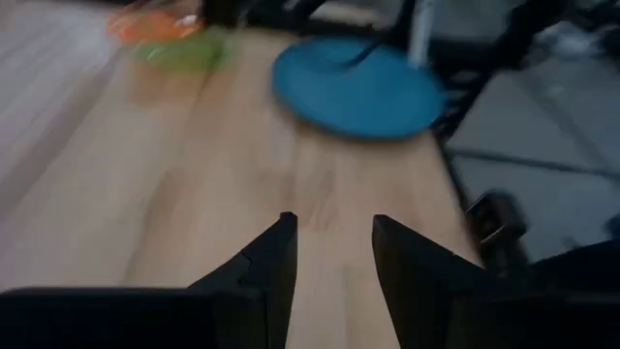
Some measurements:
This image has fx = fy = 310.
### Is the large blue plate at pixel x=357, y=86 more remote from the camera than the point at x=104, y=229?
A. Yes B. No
A

